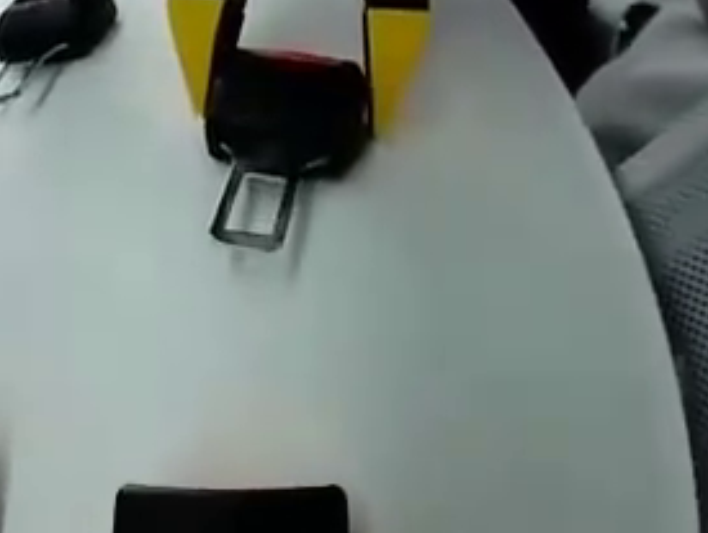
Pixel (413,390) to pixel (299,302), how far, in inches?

1.6 in

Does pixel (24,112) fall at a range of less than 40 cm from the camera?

yes

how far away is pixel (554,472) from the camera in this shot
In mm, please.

141 mm

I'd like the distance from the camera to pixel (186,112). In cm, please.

19.9 cm

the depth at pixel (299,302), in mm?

158 mm

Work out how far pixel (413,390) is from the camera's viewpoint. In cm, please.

14.8 cm

